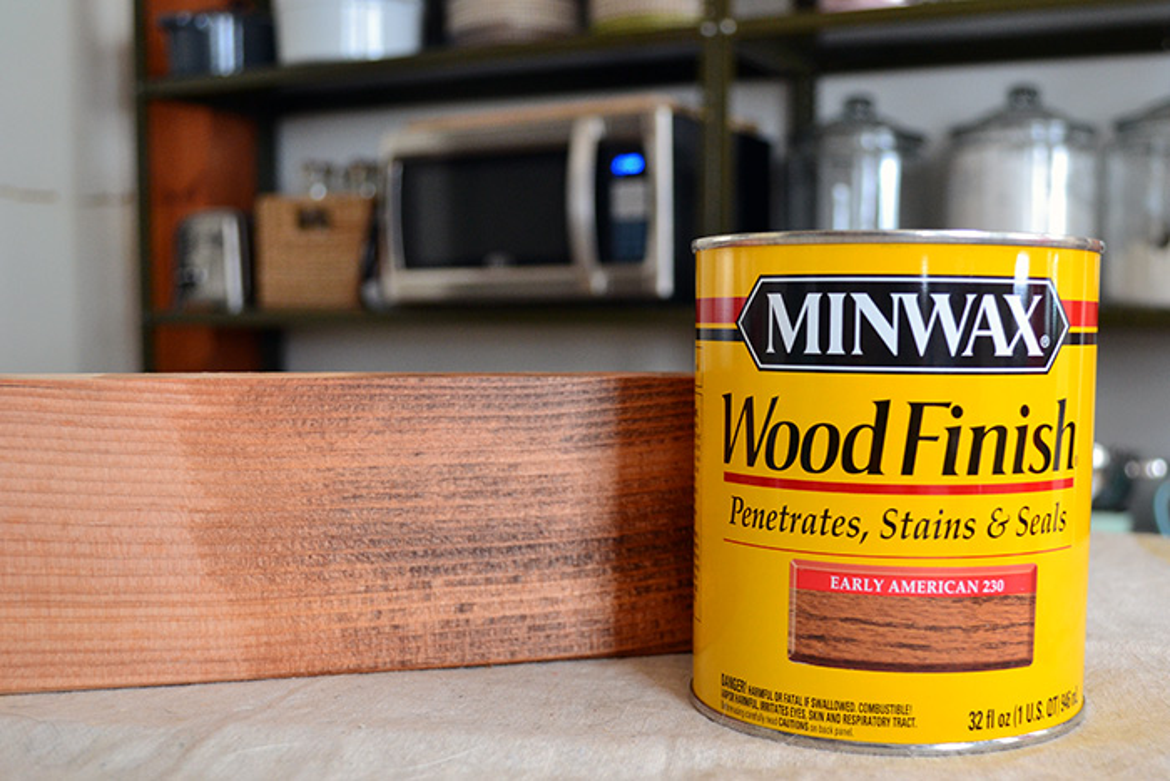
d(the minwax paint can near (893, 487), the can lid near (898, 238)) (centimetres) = 6
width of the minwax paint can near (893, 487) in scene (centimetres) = 10
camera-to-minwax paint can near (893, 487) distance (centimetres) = 42
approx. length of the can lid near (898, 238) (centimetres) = 10
